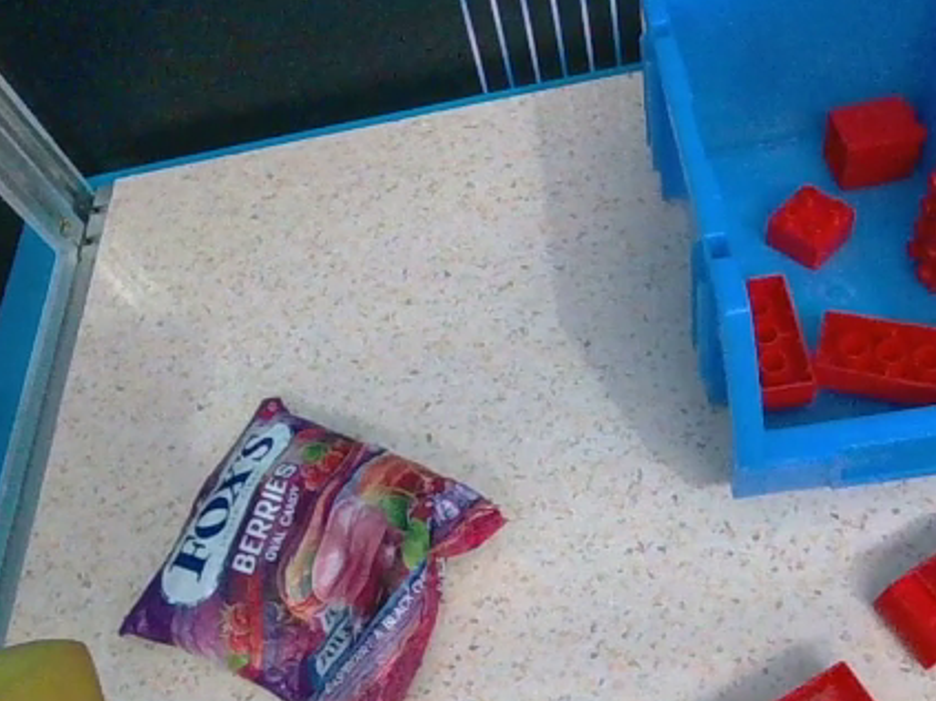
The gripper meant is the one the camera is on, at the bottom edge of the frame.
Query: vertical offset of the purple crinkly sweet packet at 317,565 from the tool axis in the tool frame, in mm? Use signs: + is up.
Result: -174
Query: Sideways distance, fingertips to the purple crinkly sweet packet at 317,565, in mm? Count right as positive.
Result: -87
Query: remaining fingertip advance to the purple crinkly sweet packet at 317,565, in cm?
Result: 23.1
